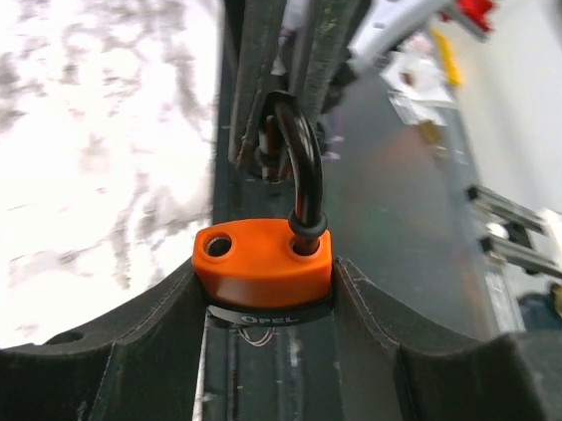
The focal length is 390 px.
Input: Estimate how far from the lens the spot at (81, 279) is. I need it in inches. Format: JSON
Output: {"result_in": 12.6}
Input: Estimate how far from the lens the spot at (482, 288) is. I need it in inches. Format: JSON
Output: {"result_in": 26.6}
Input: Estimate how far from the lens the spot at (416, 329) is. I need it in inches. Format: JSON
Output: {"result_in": 3.1}
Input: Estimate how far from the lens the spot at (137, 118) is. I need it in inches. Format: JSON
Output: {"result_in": 16.2}
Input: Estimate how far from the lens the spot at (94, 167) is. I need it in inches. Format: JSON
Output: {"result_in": 14.3}
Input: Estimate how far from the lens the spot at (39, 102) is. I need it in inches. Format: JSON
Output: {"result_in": 14.1}
